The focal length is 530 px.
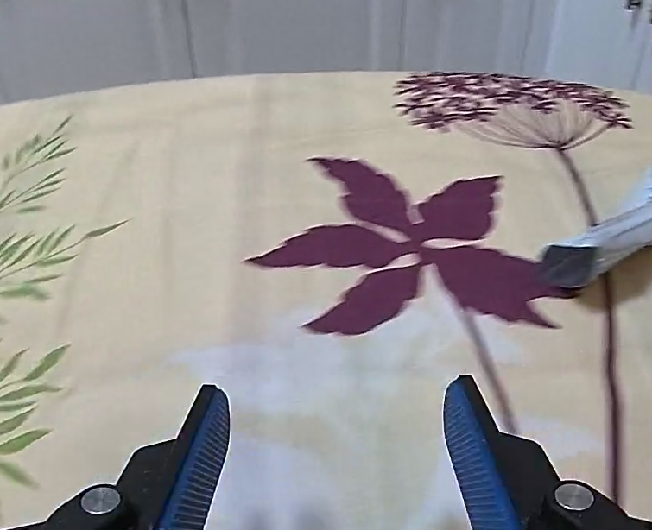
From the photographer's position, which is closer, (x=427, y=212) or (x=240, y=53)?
(x=427, y=212)

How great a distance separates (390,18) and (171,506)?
3.548 feet

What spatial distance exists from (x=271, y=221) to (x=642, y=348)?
0.170 meters

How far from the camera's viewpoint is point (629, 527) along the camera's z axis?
0.214ft

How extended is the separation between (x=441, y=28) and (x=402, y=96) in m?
0.827

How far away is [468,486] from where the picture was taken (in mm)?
97

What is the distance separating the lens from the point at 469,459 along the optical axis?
3.90 inches

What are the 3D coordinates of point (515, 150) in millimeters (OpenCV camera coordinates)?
(106, -65, 281)

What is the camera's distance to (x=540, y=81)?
0.344 metres

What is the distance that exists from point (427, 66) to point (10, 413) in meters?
1.100

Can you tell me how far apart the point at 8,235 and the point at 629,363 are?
29.4 centimetres

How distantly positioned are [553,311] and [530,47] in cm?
108.2

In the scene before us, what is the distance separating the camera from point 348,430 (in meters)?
0.166

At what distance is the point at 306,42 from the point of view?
1017 mm

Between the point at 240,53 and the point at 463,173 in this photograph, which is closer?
the point at 463,173

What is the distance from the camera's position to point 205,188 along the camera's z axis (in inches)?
10.21

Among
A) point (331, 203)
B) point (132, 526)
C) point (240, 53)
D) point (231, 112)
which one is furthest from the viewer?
point (240, 53)

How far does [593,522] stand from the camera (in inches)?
2.67

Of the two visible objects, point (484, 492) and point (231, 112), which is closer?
point (484, 492)

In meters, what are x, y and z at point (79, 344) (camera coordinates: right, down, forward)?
(-0.097, 0.031, 0.191)

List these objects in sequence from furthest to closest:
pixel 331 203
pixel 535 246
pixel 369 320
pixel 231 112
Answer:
pixel 231 112 > pixel 331 203 > pixel 535 246 > pixel 369 320

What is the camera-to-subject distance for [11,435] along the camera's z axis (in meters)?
0.160

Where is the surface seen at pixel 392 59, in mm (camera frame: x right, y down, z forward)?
(141, -440, 1068)
